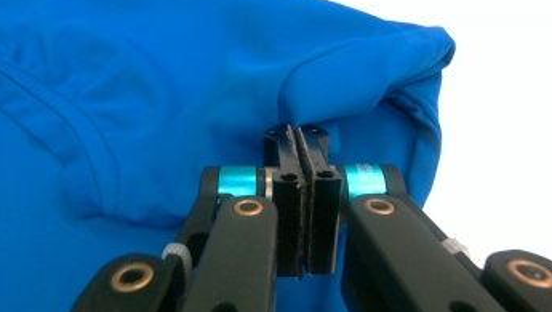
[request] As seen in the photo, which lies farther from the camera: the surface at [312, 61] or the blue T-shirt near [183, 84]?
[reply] The blue T-shirt near [183, 84] is further away.
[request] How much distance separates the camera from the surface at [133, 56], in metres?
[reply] Close to 0.168m.
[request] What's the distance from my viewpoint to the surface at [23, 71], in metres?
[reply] Roughly 0.171m.
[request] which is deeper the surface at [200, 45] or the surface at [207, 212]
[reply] The surface at [200, 45].
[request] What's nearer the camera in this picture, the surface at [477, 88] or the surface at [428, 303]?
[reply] It's the surface at [428, 303].
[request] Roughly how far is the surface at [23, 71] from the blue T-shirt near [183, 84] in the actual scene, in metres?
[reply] About 0.086m, straight-line.
